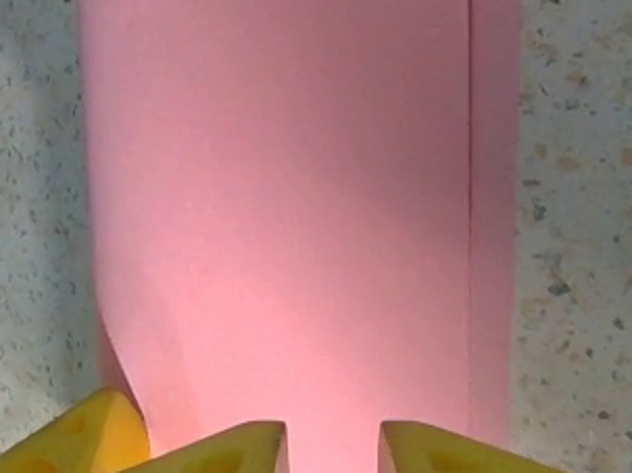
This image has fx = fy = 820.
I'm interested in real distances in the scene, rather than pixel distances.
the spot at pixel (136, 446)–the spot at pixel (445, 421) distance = 6.5 centimetres
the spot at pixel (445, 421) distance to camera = 14.3 centimetres
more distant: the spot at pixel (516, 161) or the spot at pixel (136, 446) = the spot at pixel (136, 446)
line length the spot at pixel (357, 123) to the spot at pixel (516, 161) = 3.0 centimetres
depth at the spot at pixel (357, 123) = 14.0 centimetres
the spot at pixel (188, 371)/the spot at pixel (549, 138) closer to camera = the spot at pixel (549, 138)
